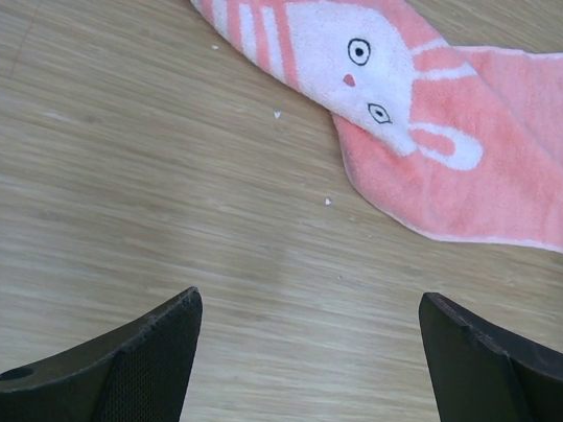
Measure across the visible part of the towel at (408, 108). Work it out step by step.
Real span ≈ 14.9 cm
Endpoints: (380, 208), (432, 28)
Apparent span = √((432 - 380)² + (208 - 28)²) = 187 px
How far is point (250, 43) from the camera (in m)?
0.28
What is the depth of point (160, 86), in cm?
28.2
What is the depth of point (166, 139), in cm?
28.4
